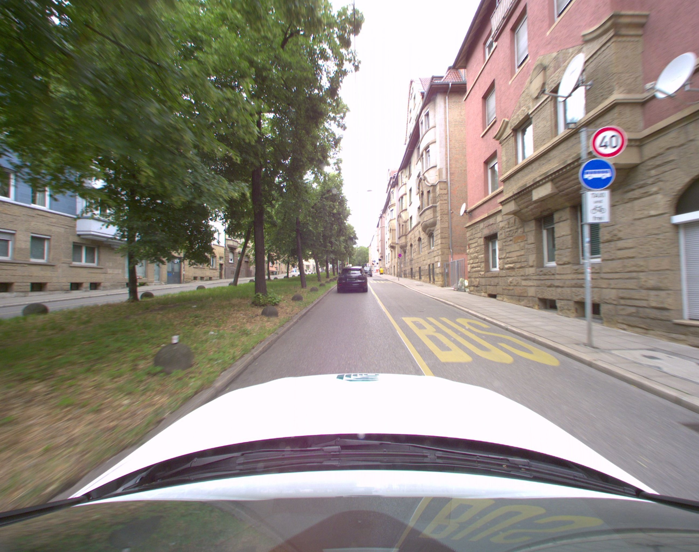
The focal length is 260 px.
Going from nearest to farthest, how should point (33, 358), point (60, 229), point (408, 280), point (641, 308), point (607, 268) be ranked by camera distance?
point (33, 358)
point (641, 308)
point (607, 268)
point (60, 229)
point (408, 280)

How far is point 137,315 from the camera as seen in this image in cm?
736

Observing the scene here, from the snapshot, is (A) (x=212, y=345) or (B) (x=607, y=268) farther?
(B) (x=607, y=268)

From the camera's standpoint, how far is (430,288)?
60.8 feet

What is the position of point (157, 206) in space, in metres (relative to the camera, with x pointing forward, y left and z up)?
(6.84, 5.14, 1.76)

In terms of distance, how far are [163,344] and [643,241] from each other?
10140 millimetres

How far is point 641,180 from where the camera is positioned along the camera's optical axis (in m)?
5.84

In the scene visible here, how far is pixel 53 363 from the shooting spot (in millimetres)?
3664

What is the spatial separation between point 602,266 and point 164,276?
30856 millimetres

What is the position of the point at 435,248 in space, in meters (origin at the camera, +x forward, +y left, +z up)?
(21.11, -6.55, 2.11)

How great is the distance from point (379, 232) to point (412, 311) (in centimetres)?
5876

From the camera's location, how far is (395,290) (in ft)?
58.6

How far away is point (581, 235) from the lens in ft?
25.3

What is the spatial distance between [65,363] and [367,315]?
677 cm

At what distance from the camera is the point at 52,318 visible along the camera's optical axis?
23.5 ft

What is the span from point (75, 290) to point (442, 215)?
85.3ft

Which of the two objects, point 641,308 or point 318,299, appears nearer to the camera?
point 641,308

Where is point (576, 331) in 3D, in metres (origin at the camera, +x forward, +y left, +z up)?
(6.13, -5.22, -1.31)

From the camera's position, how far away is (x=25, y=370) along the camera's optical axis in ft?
11.0

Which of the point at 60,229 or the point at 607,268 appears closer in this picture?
the point at 607,268

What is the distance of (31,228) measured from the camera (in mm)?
14923

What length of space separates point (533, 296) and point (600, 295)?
104 inches

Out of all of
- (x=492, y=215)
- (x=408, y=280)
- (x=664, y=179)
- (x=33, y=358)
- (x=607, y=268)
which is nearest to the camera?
(x=33, y=358)
